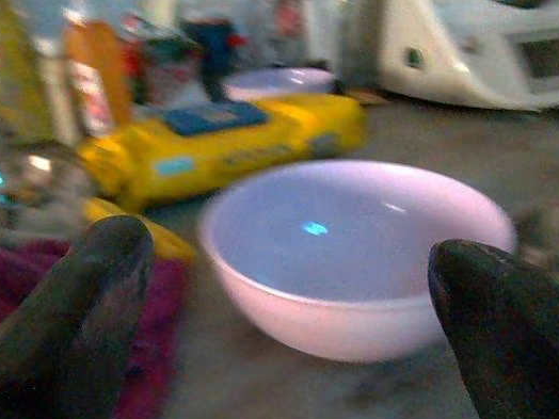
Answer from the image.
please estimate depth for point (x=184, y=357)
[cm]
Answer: approx. 21.2 cm
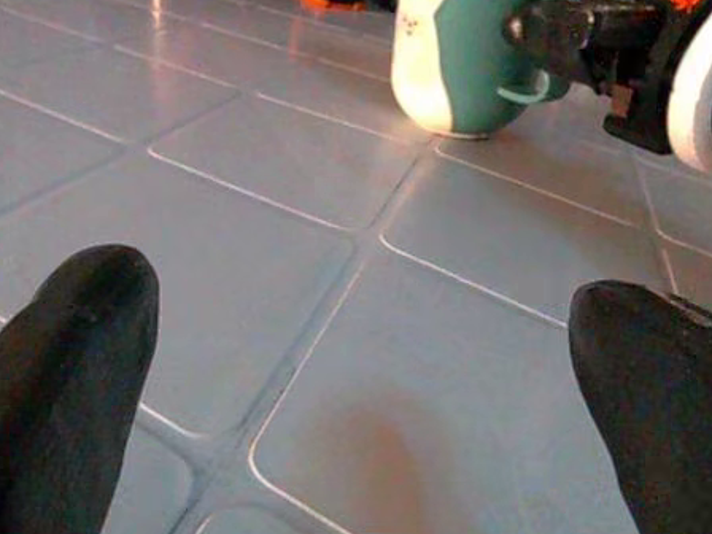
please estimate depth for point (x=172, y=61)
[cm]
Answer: approx. 36.6 cm
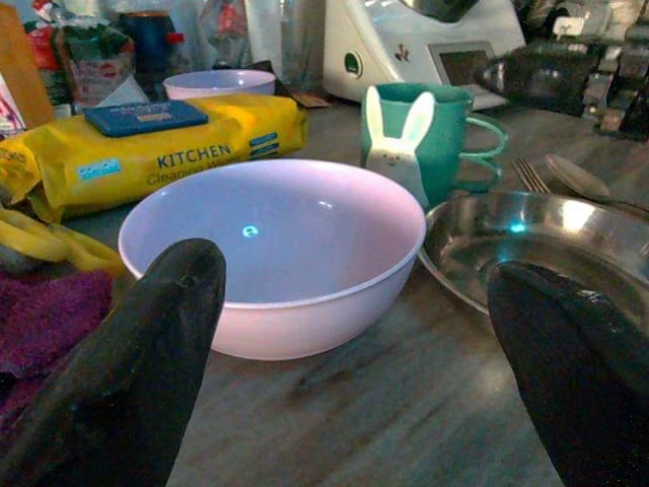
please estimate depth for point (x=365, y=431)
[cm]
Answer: approx. 16.5 cm
